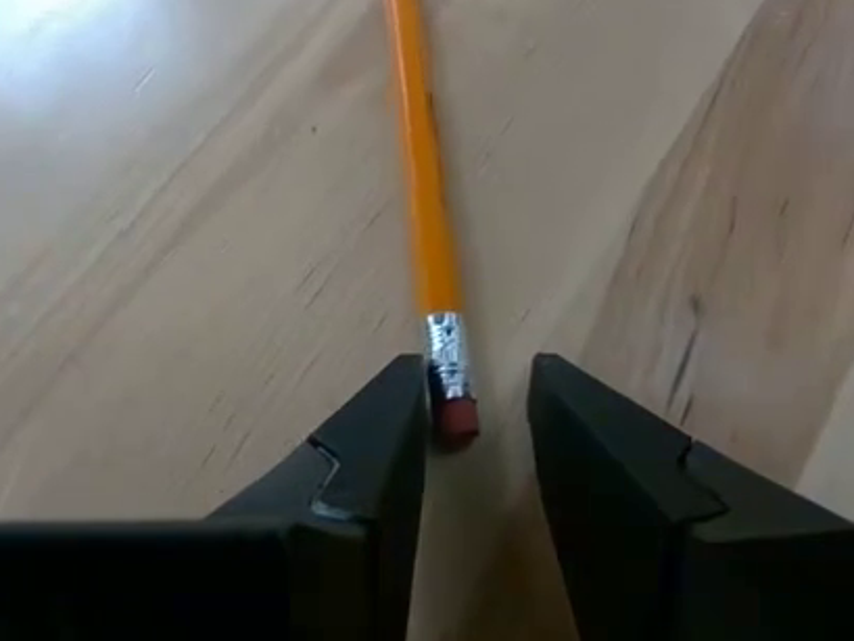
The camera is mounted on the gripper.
how far left or right do the fingers have to go to be in line with the orange pencil at <431, 234>
A rough figure will do.
Left 1 cm.
how about the orange pencil at <431, 234>, up or down from the gripper's centerline in the gripper cam?
Up.
